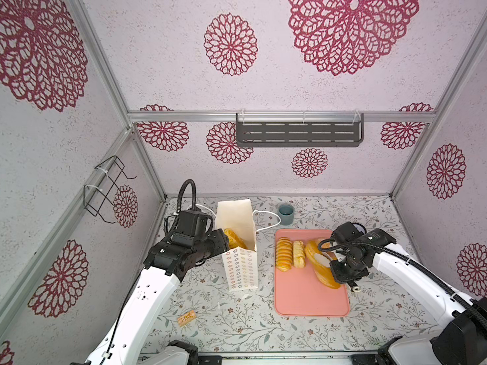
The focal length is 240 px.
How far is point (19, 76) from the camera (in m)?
0.552
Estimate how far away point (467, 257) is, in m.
0.842
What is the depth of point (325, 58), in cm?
81.1
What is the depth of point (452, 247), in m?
0.904
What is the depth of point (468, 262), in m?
0.838
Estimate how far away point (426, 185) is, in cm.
105.2
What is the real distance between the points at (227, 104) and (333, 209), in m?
0.665
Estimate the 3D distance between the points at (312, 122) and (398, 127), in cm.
36.7
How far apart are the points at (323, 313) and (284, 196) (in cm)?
61.0
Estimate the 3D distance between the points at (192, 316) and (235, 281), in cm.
18.5
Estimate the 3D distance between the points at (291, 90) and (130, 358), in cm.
90.6
